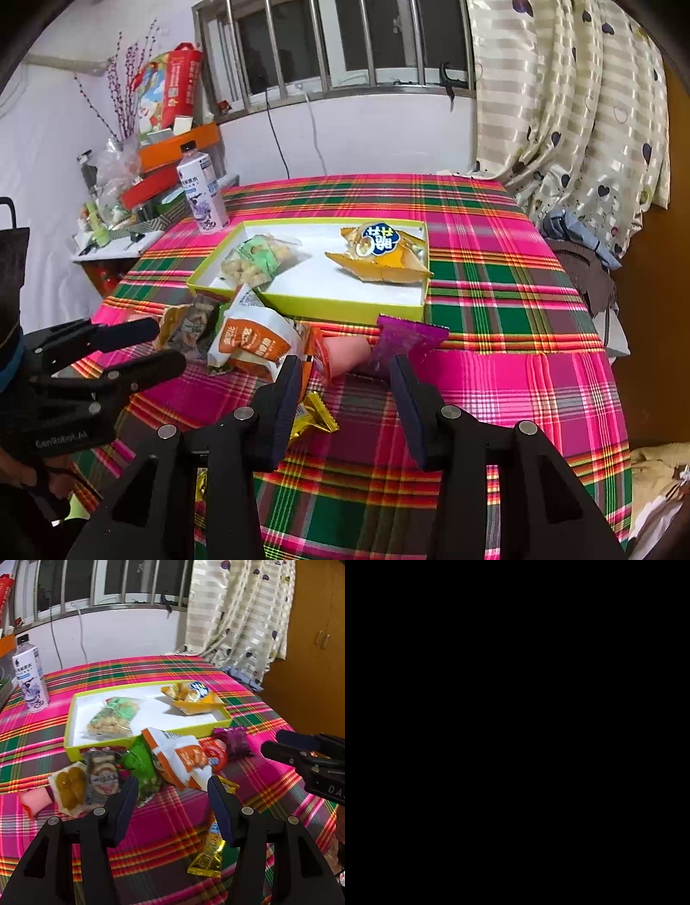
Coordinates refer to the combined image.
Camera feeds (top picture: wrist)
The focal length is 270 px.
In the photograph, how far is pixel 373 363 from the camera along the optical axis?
0.197 metres

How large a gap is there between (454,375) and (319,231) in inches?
10.32

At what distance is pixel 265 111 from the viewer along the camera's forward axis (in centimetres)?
68.0

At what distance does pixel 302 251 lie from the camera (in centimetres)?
35.7

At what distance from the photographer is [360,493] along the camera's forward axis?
14.4 centimetres

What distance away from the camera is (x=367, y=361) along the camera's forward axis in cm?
20.3

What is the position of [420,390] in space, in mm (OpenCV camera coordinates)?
(28, 36, 90)

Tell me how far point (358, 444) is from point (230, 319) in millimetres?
134

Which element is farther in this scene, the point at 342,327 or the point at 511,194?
the point at 511,194

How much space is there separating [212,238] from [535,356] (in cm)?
51.5

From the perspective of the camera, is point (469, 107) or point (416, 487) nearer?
point (416, 487)

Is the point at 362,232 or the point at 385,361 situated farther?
the point at 362,232

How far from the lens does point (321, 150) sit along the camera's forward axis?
2.458 ft

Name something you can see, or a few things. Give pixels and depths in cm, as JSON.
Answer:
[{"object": "pink packet", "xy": [347, 351], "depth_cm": 20.4}, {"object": "checked tablecloth", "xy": [496, 267], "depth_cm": 29.6}, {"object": "purple packet", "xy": [403, 340], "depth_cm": 19.6}]

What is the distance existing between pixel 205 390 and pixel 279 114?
31.78 inches

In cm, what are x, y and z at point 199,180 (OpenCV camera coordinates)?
(-25.2, -19.6, 38.4)

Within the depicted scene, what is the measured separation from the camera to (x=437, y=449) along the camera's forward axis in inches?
2.53

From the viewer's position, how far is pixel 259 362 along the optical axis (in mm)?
192
